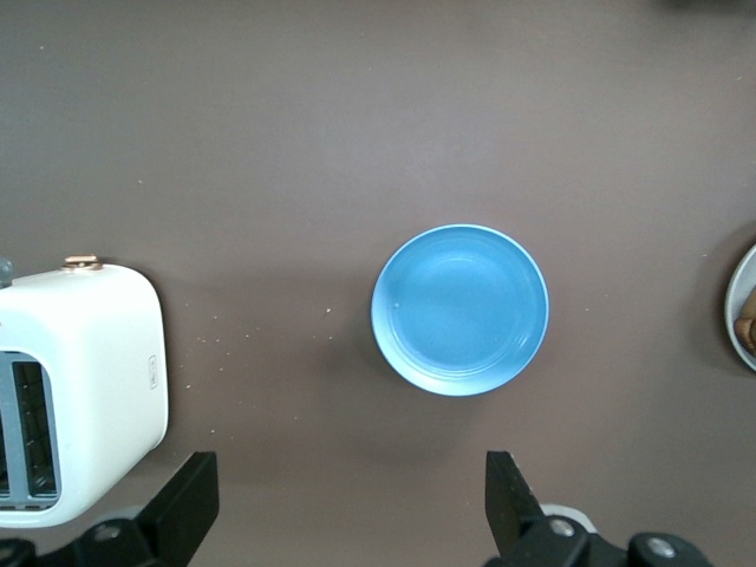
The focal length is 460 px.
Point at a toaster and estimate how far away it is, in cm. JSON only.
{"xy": [83, 343], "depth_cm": 39.8}
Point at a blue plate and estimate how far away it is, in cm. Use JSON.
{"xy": [461, 295], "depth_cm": 53.0}
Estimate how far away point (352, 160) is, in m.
0.51
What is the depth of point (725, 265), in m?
0.53
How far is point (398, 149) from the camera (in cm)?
50.8
